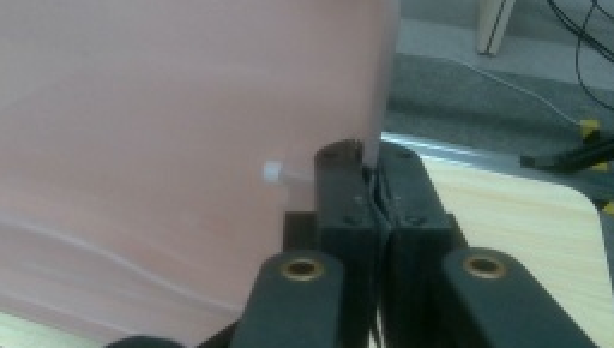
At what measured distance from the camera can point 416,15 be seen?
5.489 feet

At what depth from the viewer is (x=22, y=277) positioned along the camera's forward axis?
0.201 meters

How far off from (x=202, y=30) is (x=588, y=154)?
1.191 m

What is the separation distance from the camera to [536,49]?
154.6 centimetres

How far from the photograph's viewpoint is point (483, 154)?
4.107ft

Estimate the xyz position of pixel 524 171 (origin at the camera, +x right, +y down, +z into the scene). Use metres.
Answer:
(0.512, -0.006, 1.220)

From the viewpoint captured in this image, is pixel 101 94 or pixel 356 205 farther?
pixel 101 94

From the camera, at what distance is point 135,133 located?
18.3cm

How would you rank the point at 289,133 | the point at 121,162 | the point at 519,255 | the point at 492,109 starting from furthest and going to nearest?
the point at 492,109, the point at 519,255, the point at 121,162, the point at 289,133

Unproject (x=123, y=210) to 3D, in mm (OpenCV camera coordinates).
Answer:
(-68, 13, 194)

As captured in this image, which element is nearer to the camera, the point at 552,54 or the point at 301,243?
the point at 301,243

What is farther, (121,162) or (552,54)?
(552,54)

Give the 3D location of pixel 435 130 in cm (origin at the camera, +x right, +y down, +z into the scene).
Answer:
(32.3, -10.9, 130.3)

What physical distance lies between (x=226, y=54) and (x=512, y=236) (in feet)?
0.921

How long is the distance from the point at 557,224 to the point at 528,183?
40 millimetres

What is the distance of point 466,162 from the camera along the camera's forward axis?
1237 millimetres

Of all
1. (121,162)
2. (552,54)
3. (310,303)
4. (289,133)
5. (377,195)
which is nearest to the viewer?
(310,303)

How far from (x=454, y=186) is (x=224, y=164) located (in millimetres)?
264

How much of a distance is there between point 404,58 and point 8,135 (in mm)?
1412

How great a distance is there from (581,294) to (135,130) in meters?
0.303

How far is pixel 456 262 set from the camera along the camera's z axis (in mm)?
72

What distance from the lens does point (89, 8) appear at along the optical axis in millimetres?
168

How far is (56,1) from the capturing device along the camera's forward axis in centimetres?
16.9
